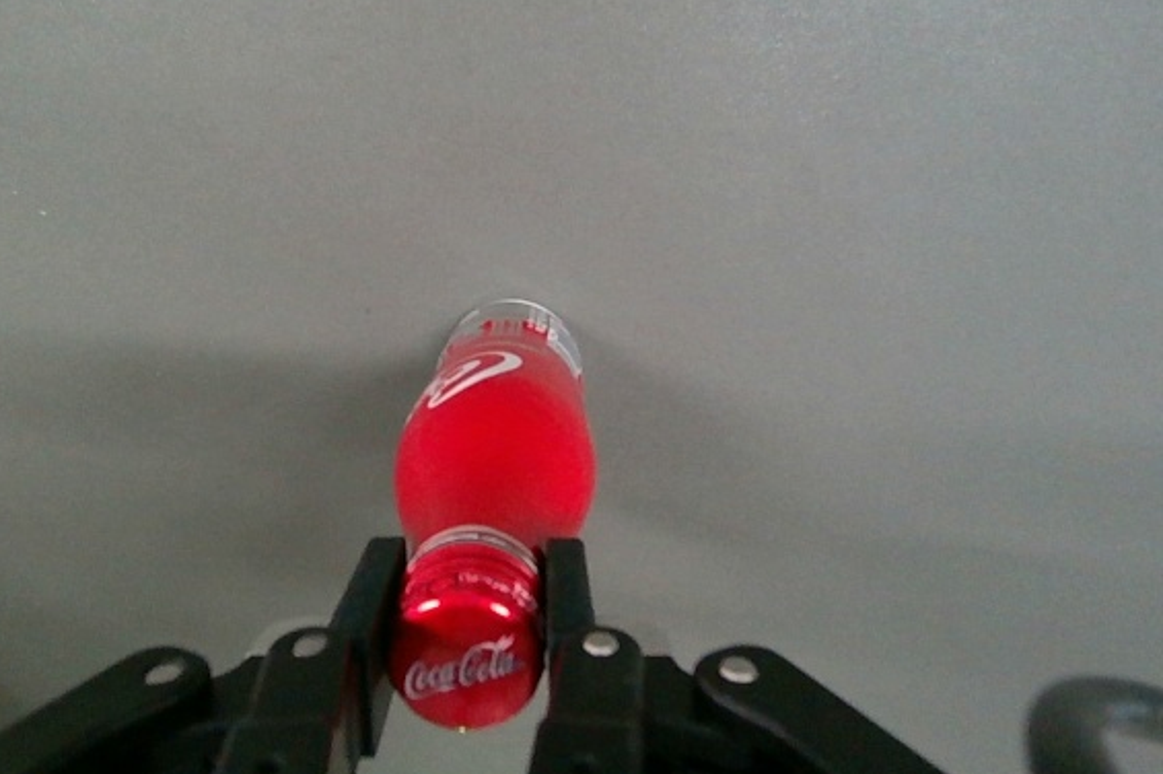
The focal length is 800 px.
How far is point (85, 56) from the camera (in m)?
0.29
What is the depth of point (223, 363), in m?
0.31
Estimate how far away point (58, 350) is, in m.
0.32
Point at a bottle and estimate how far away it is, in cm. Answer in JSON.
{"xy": [497, 455], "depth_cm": 17.9}
